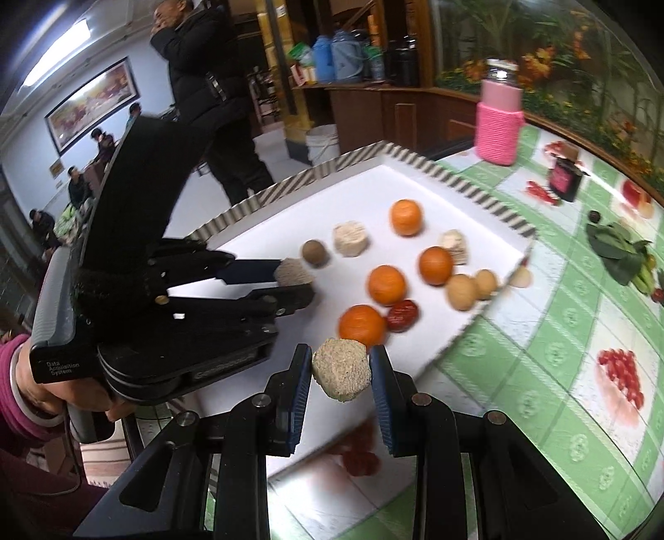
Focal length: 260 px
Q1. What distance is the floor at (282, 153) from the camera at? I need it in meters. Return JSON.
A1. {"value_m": 2.343}

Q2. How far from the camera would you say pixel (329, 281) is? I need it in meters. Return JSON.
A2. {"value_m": 0.214}

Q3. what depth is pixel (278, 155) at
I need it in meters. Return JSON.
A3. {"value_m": 2.340}

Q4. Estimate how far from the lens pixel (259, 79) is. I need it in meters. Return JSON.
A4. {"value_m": 3.081}

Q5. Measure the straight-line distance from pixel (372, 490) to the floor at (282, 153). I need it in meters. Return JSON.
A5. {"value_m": 2.743}

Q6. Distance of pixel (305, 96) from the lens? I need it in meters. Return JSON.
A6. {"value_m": 1.529}

